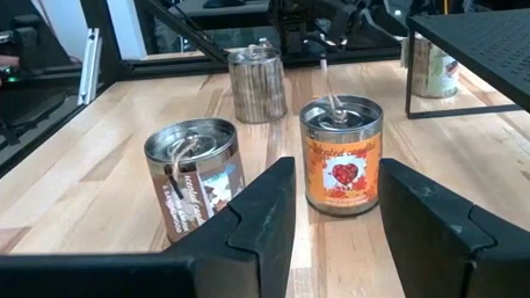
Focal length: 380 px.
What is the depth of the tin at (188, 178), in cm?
29.9
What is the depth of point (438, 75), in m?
0.58
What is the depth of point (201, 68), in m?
0.79
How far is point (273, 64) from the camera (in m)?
0.53
